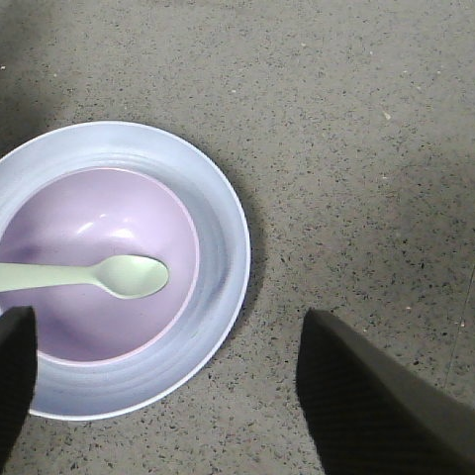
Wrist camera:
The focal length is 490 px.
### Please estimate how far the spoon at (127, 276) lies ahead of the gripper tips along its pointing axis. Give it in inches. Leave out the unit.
8.0

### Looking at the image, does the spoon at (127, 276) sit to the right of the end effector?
No

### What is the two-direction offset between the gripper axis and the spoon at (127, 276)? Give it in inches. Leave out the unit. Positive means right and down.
(-1.1, 3.4)

